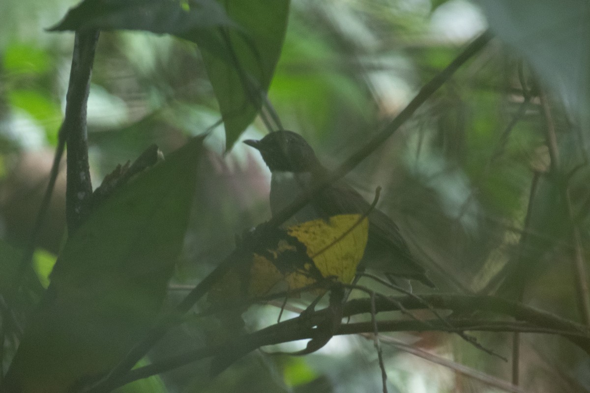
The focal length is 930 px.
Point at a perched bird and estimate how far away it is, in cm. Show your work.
Pixel: (332, 201)
Opposite edges: (249, 139), (433, 286)
Span in pixels = √((433 - 249)² + (286 - 139)²) = 236 px
Physical span ≈ 14.0 cm
Distance = focal length × physical span / span in pixels = 930 × 14.0 / 236 = 55.2 cm
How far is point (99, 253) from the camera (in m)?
0.349
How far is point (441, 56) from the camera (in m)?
0.834
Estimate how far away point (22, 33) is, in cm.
80.2
